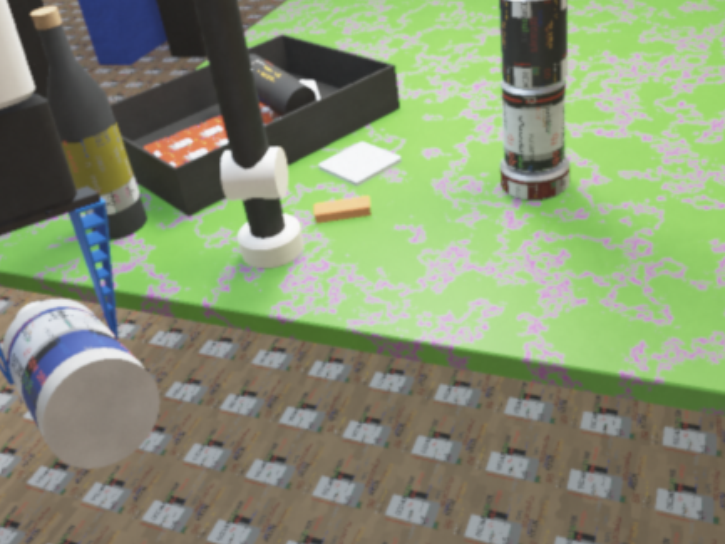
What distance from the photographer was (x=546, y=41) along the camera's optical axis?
0.85 metres

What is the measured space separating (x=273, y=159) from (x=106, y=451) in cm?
48.8

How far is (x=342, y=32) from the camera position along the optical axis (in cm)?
158.1

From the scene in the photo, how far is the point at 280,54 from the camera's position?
1.40 m

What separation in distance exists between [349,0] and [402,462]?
3.349 feet

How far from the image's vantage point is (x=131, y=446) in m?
0.43

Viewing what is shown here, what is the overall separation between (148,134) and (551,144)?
2.264 ft

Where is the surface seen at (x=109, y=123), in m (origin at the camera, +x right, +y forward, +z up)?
(-0.318, 0.958, 0.187)

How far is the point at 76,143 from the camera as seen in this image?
942mm

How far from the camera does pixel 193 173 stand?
102.9cm

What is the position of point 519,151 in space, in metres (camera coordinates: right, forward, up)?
(0.189, 0.941, 0.146)

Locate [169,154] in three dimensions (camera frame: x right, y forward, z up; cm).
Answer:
(-29.1, 116.0, 17.7)

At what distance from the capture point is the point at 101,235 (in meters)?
0.47

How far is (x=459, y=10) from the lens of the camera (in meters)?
1.59

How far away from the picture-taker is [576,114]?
1.14m

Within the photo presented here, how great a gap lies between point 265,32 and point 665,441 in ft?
3.80
